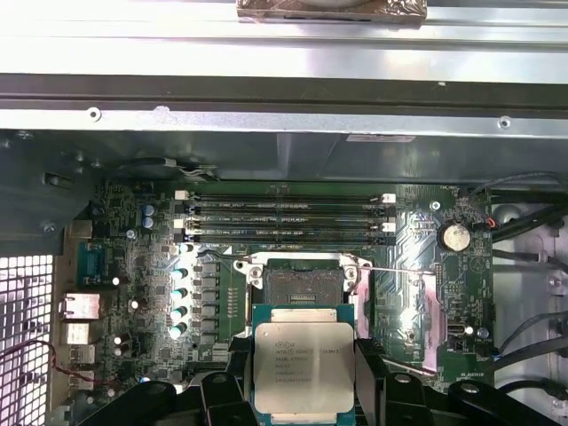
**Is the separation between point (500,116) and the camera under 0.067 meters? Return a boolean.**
false

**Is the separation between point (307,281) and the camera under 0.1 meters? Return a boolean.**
false

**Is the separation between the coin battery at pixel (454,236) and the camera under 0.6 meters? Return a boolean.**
true

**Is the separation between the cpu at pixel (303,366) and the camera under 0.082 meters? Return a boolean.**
false

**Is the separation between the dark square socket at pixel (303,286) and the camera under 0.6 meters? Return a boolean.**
true

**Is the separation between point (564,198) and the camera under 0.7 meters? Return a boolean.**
true

